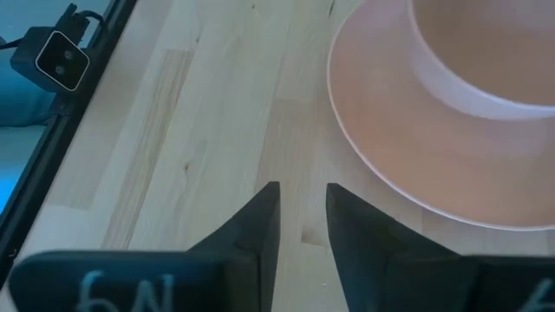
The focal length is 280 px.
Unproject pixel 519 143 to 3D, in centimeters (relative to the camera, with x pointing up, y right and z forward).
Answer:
(1.1, 22.1, 25.3)

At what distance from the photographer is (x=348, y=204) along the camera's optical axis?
0.08m

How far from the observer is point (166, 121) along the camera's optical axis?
0.28 metres

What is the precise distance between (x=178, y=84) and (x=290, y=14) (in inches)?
5.86

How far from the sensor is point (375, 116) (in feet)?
0.86

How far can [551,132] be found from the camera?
254 millimetres

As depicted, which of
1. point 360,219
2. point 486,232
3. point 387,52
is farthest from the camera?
point 387,52

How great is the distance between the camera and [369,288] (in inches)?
2.65

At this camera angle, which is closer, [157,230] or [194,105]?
[157,230]

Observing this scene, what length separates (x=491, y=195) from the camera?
23.2 cm

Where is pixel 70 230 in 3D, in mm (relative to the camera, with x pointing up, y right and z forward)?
(-66, -181, 244)

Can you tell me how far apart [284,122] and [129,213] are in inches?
6.44

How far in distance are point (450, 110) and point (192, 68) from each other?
0.26 meters

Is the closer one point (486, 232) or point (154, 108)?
point (486, 232)

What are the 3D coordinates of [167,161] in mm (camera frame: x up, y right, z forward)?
(-6, -102, 263)

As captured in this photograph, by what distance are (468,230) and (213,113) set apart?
250 mm

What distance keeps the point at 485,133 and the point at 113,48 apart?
1.280 feet

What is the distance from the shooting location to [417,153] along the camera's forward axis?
0.817 ft

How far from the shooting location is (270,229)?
7.2 centimetres

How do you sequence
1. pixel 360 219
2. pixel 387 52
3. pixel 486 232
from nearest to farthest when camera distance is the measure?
pixel 360 219
pixel 486 232
pixel 387 52

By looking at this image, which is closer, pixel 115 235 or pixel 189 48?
pixel 115 235

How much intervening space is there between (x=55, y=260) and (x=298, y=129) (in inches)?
9.53

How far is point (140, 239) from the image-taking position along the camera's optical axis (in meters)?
0.24
